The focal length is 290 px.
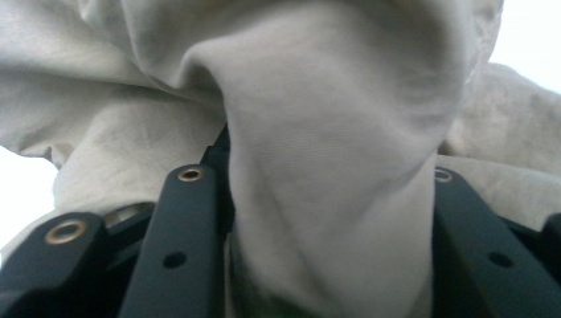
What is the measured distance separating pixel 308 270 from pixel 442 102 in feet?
0.15

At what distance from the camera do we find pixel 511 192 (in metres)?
0.08

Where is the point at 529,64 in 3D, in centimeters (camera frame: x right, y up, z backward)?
(14.3, 5.5, -16.4)

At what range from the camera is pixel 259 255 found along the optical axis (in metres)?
0.06

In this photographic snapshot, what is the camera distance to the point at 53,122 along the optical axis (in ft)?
0.34

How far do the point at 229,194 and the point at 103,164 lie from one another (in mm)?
48

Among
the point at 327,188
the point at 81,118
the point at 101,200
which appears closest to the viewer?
the point at 327,188

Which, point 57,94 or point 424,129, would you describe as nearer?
point 424,129

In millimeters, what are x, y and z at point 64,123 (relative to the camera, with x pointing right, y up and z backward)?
(-81, 13, -106)

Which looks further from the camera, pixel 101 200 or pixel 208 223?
pixel 101 200

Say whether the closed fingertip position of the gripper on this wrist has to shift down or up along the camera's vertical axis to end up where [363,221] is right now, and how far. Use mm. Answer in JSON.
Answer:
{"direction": "down", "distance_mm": 17}

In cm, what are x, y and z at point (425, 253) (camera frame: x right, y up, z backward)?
(3.0, -2.0, -6.0)

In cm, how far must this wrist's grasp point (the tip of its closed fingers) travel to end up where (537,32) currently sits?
17.6

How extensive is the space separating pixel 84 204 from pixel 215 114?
51mm

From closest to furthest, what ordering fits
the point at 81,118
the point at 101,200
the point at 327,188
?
the point at 327,188, the point at 101,200, the point at 81,118

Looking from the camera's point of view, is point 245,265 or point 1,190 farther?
point 1,190

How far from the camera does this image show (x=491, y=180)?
0.285 ft

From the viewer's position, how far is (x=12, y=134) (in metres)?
0.10

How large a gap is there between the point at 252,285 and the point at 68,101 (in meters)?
0.10

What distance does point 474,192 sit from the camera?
71 mm

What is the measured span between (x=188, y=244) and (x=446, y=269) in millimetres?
51

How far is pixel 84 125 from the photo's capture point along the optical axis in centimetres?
10.6

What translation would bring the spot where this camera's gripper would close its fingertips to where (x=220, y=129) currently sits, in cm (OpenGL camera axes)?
(-2.7, 0.7, 0.0)

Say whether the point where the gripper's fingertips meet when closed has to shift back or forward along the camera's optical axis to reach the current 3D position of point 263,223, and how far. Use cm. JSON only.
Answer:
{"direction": "back", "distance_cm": 4.6}

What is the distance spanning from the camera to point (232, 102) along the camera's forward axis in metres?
0.06

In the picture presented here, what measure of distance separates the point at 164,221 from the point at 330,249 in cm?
3.5

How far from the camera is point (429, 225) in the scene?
62 millimetres
